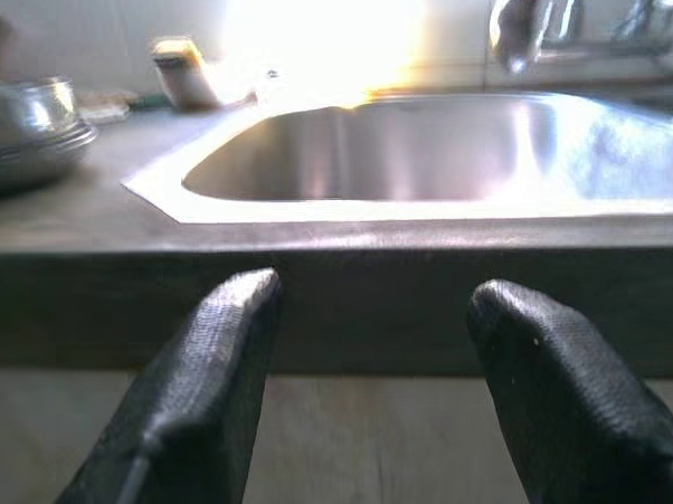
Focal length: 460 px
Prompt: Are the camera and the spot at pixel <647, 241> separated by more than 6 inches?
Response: Yes.

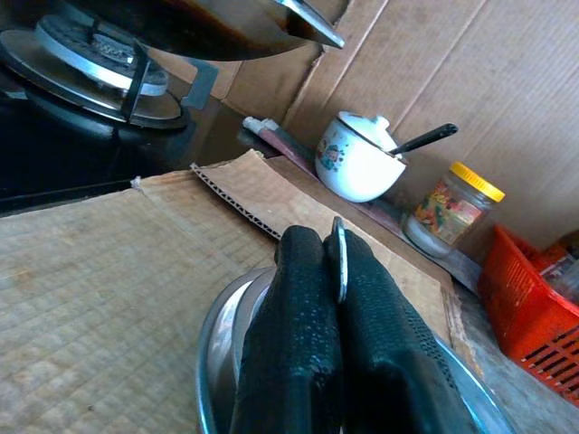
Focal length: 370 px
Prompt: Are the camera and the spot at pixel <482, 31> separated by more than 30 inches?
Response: No.

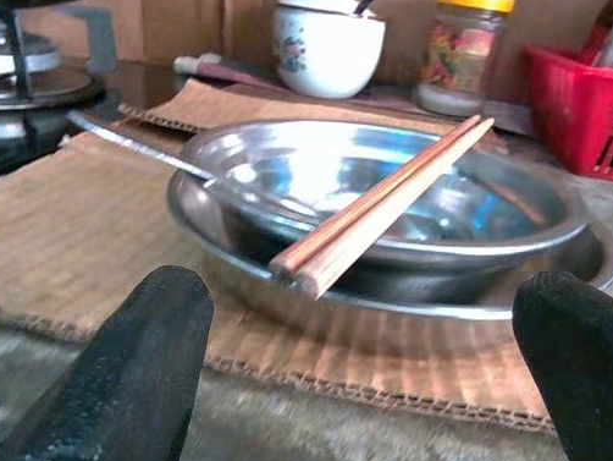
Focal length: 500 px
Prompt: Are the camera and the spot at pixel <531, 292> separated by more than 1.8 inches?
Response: Yes.

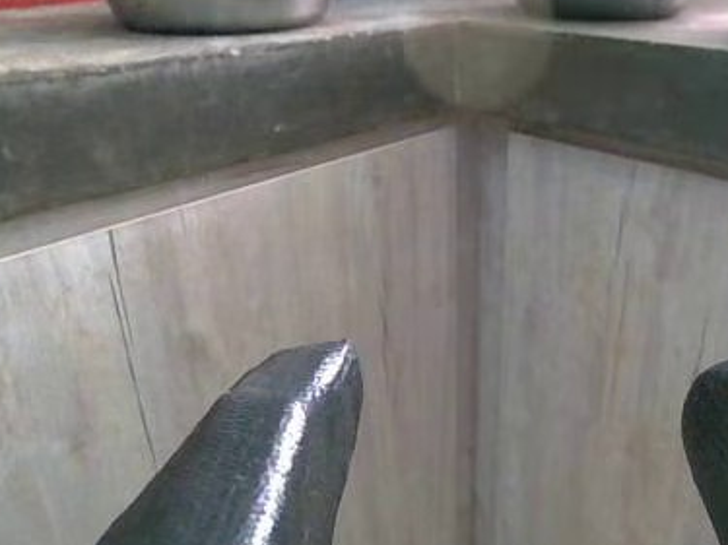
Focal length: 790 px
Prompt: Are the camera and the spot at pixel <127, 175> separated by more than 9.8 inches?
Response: Yes.

